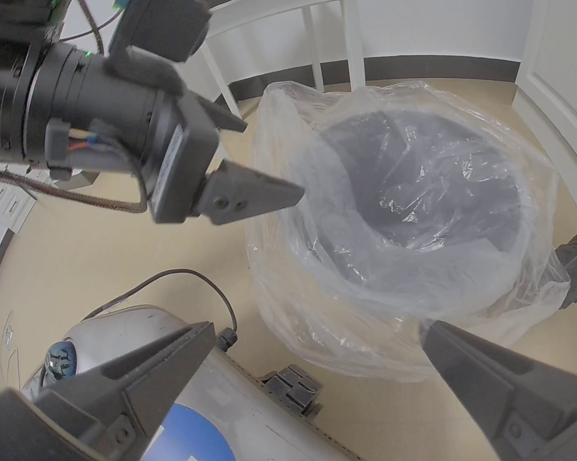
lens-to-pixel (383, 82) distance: 70.3 centimeters
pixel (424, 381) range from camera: 26.4 centimeters
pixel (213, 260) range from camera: 49.0 centimeters
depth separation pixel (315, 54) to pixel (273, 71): 13.9 centimeters
